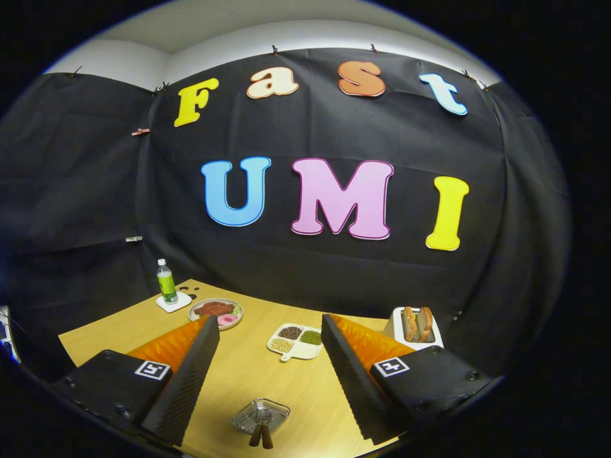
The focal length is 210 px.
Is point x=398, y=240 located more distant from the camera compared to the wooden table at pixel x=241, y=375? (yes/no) Yes
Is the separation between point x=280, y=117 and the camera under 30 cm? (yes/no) No
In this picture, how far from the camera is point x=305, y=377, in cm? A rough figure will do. Approx. 39 cm
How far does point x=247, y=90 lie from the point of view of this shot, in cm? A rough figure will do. Approx. 69 cm
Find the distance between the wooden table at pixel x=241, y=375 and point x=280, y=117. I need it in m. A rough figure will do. Approx. 0.97 m
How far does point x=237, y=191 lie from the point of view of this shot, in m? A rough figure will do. Approx. 0.79 m
